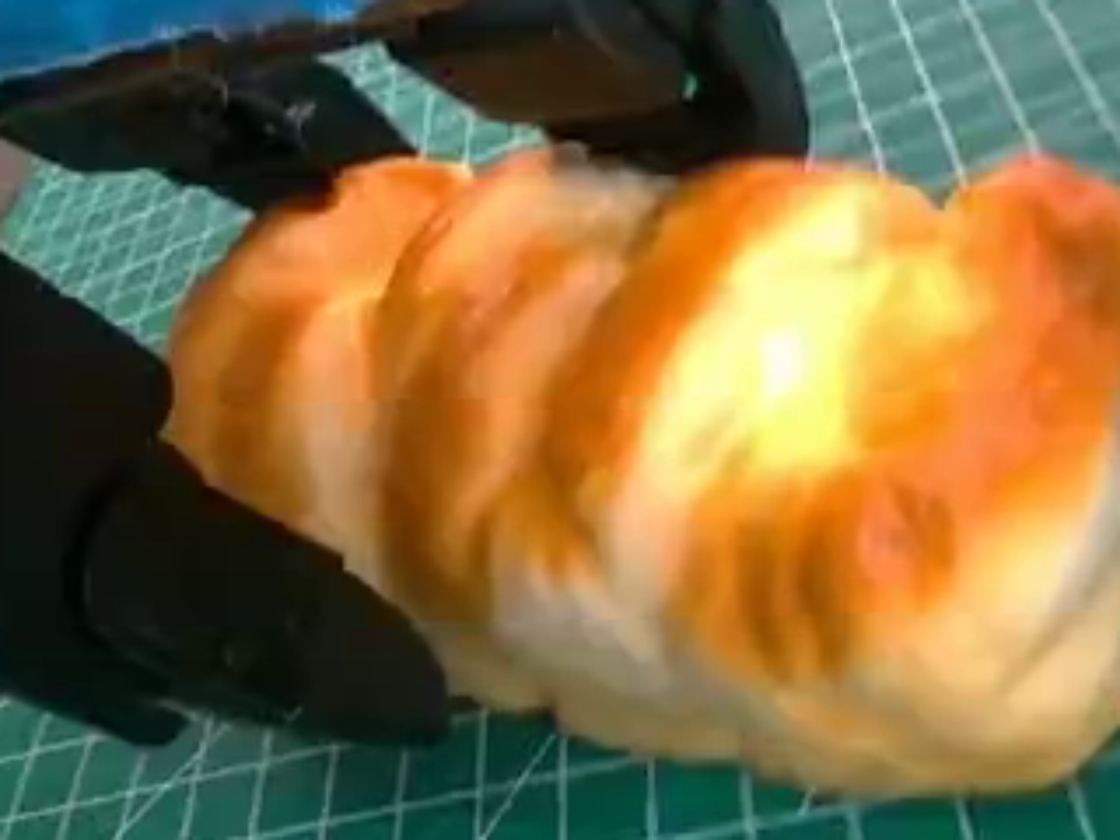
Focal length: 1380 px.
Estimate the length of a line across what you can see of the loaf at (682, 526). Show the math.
Real span ≈ 5.9 cm
Edges: (679, 759), (687, 178)
Span in pixels = √((687 - 679)² + (759 - 178)²) = 581 px
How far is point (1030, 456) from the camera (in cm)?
11.5
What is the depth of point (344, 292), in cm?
15.8
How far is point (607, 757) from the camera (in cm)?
14.7
